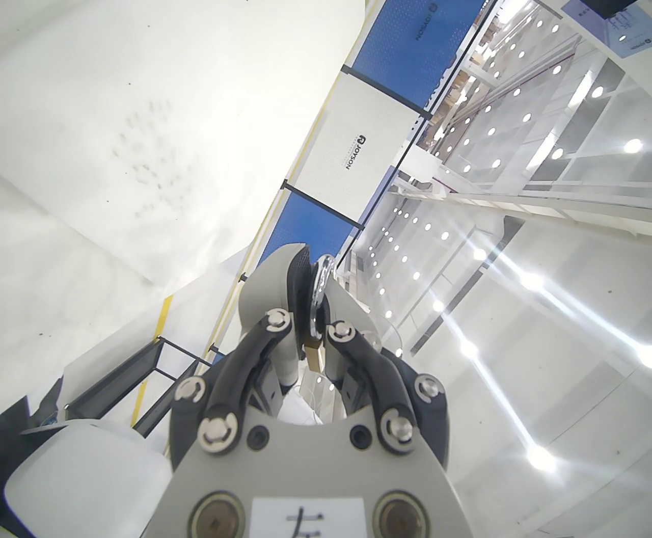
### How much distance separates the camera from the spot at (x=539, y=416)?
~18.2 feet

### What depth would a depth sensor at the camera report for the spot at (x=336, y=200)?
~10.0 feet

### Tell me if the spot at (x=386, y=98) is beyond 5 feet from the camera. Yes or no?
yes

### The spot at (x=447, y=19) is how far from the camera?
~7.2 feet

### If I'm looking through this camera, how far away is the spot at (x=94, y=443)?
~1.2 feet

